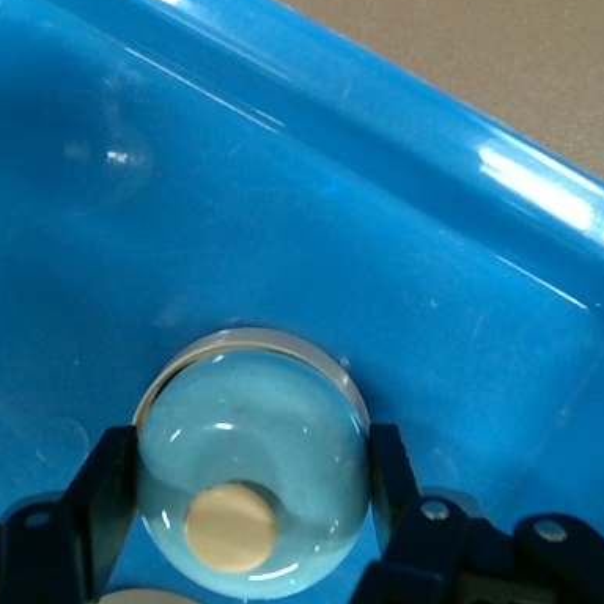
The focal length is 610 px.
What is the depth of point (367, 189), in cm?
15.6
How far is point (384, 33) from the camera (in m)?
0.155
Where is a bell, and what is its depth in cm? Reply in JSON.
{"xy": [249, 472], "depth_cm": 12.8}
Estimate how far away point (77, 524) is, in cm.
11.6
